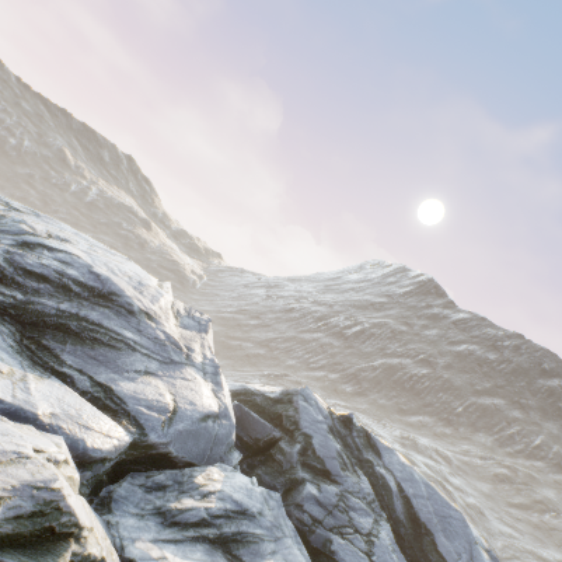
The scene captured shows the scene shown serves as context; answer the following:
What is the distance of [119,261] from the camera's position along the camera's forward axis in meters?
20.7

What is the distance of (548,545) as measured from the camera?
48970mm

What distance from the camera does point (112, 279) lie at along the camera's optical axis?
1783cm

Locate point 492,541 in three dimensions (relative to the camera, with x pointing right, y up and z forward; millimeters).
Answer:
(20965, -26109, 42275)

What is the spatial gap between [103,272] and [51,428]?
877 cm

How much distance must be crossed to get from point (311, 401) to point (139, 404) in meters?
10.6

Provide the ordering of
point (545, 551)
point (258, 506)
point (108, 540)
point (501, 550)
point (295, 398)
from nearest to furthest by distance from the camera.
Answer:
point (108, 540) → point (258, 506) → point (295, 398) → point (501, 550) → point (545, 551)

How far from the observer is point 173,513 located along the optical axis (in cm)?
1213

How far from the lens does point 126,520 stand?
11.4 metres

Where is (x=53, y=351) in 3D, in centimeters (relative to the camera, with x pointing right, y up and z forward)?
(-737, -235, 1392)

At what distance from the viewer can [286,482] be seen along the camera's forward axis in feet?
60.7

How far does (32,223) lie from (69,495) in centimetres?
1460

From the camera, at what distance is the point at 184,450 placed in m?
14.1

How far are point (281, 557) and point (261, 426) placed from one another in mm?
7918

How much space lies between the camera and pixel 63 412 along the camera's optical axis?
36.2 feet

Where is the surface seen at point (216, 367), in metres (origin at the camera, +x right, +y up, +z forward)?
(-2.83, -3.88, 18.87)

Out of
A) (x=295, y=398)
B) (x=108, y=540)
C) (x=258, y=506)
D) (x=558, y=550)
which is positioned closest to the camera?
(x=108, y=540)

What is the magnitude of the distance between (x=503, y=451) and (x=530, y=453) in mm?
4819

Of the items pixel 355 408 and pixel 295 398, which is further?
pixel 355 408

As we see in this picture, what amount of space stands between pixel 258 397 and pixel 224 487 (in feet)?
31.9

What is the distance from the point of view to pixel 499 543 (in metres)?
42.6

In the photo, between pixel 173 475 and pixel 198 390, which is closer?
pixel 173 475

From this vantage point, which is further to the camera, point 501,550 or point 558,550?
point 558,550
